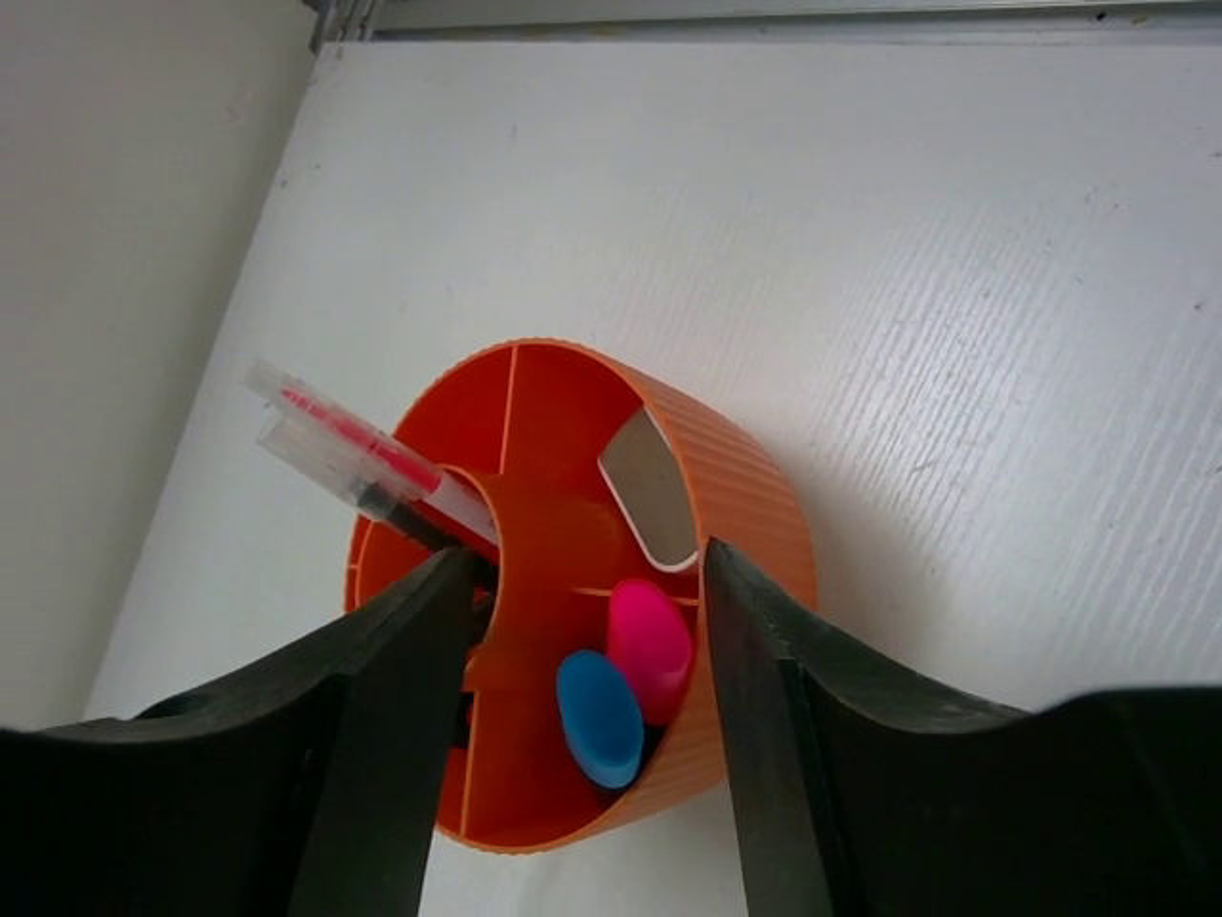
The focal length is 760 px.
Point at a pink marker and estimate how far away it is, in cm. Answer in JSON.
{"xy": [646, 631], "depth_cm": 18.6}
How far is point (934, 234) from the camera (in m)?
0.259
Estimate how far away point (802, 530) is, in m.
0.242
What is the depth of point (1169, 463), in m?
0.207
